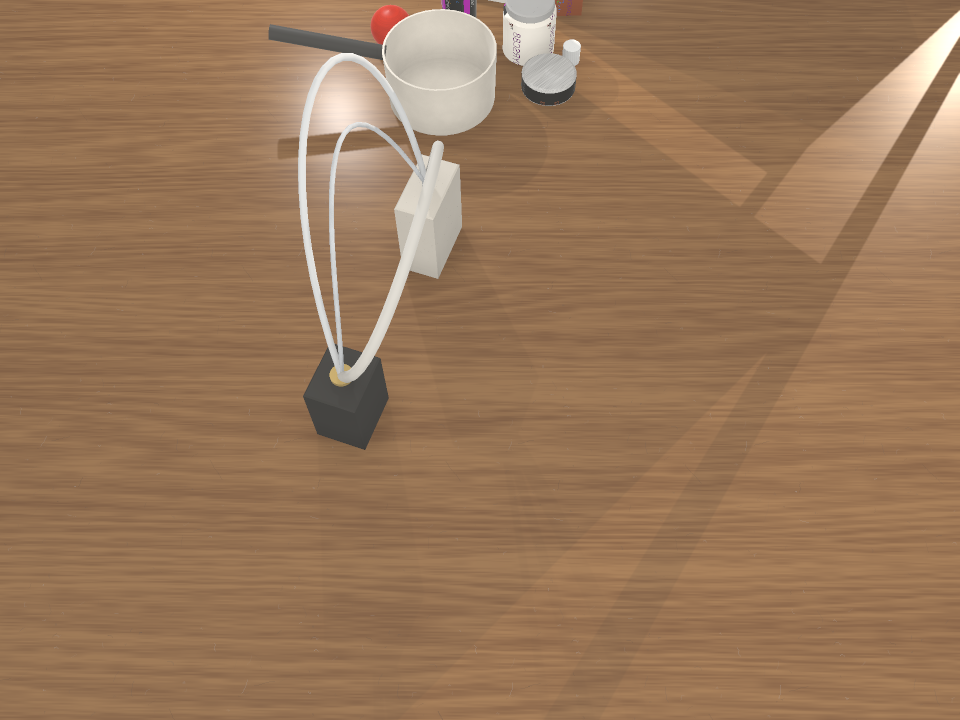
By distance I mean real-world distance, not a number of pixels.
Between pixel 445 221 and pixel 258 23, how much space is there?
0.582 meters

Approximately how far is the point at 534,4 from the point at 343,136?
55.3cm

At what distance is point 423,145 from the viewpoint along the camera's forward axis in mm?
1424

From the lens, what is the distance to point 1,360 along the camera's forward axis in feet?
4.093

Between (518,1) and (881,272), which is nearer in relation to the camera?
(881,272)

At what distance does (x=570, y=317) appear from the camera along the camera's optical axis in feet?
4.172

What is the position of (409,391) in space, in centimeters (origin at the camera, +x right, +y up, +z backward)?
(-9.2, -4.1, -121.9)

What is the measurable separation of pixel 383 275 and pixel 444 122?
0.888 feet

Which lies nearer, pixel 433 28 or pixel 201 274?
pixel 201 274

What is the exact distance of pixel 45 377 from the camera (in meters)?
1.234

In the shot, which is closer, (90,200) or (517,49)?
(90,200)

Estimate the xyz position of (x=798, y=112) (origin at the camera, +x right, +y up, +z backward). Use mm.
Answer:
(491, 382, -1449)

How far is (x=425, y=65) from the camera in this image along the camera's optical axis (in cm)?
150.0

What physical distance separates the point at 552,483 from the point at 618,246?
1.224 feet

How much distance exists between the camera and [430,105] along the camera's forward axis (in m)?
1.377

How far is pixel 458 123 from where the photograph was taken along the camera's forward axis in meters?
1.416

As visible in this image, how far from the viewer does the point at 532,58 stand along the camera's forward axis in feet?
4.797
